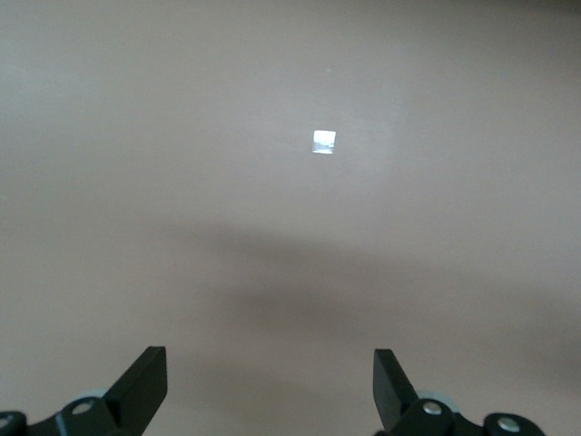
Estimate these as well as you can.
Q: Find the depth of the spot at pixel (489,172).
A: Estimated at 46.3 cm.
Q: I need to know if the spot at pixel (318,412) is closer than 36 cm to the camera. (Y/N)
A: N
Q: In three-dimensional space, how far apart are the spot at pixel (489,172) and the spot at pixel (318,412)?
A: The distance is about 42.3 cm.
